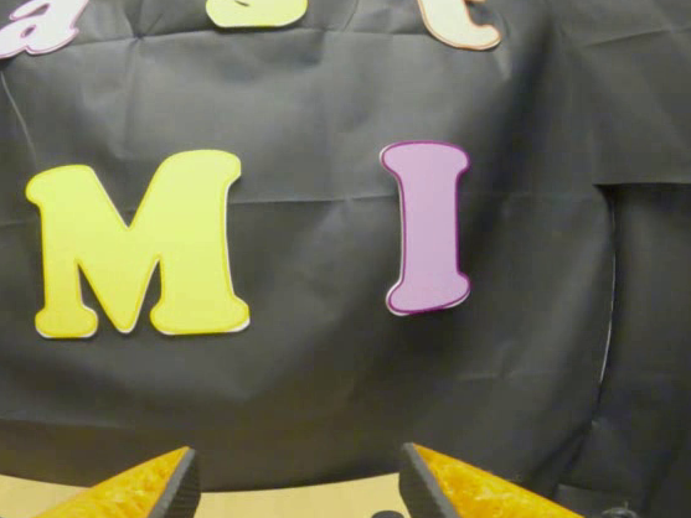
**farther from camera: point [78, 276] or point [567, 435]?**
point [567, 435]

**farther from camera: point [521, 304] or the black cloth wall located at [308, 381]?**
point [521, 304]

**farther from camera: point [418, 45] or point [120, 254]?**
point [418, 45]

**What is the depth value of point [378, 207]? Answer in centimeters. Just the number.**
66.9

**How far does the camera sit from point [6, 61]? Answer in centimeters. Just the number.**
47.9

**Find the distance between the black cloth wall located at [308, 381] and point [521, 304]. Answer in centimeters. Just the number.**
47.5

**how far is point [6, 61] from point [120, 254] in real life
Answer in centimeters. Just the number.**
56.4

